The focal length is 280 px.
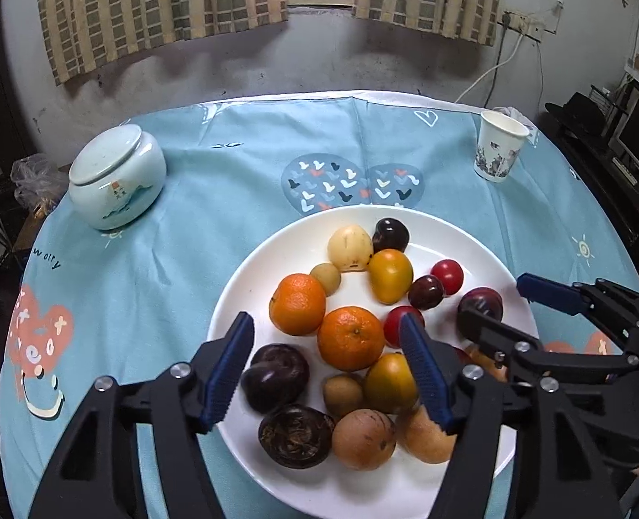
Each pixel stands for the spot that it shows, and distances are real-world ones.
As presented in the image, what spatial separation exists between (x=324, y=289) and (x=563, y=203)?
379 mm

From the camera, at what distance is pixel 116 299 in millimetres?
223

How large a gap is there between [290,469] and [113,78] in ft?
3.875

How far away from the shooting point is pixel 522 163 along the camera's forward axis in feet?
1.148

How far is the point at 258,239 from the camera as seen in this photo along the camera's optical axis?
0.267m

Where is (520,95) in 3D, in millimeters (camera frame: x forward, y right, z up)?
(772, 815, 653)

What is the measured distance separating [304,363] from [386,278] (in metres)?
0.086

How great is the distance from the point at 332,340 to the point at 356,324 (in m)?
0.019

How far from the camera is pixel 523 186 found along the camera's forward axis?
0.317 m

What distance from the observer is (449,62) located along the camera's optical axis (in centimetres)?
72.8

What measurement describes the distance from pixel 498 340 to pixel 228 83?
1.002 metres

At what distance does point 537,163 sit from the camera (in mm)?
348

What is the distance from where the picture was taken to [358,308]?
18.8 centimetres

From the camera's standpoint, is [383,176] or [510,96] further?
[510,96]

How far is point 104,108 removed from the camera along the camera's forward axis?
0.729 metres

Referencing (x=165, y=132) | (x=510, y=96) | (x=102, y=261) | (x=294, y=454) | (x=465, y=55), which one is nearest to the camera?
(x=294, y=454)

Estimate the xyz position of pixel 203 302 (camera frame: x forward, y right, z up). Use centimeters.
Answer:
(22.7, -10.1, -3.8)

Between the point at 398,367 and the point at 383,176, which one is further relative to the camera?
the point at 383,176

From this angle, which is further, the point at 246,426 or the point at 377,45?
the point at 377,45

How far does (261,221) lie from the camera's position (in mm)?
278

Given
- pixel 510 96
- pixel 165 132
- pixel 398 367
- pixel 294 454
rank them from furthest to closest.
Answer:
pixel 510 96
pixel 165 132
pixel 398 367
pixel 294 454

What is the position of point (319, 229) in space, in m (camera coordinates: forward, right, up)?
(0.240, 0.000, 0.026)

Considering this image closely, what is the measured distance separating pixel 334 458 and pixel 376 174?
0.292 metres
